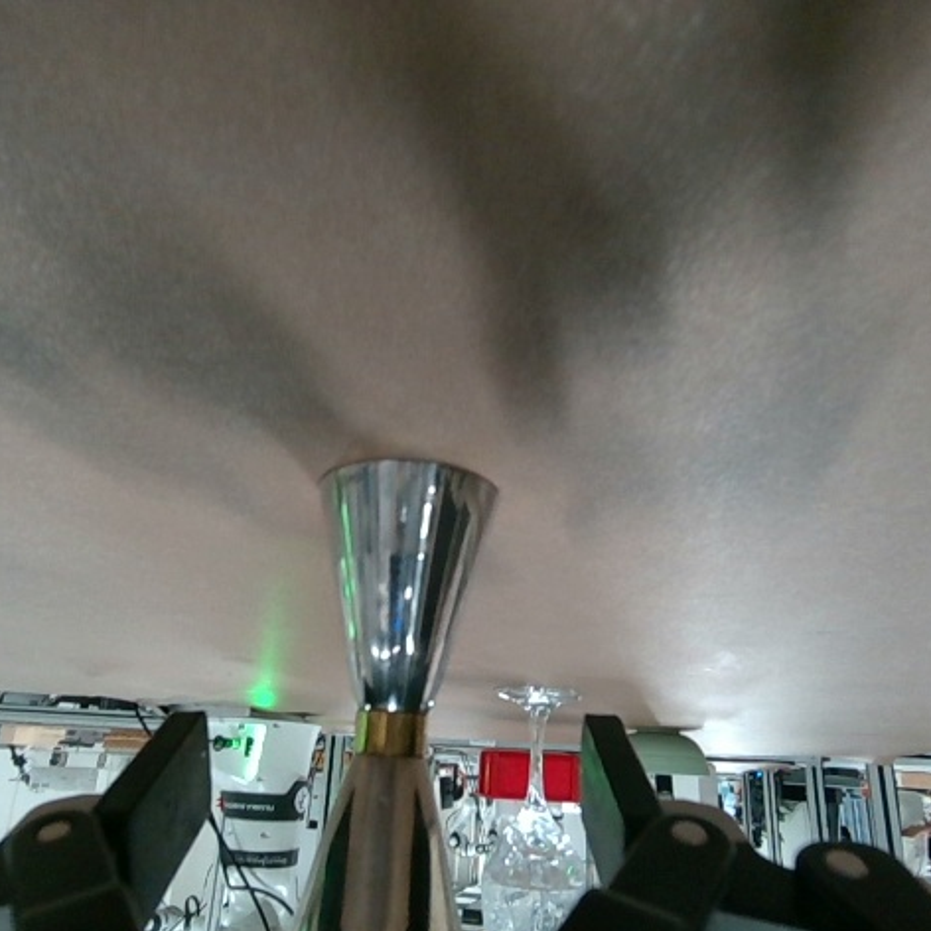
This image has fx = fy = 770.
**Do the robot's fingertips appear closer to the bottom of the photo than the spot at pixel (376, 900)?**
No.

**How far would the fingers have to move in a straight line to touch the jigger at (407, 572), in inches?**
Estimated at 1.7 inches.

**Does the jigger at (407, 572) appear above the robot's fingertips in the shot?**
Yes.

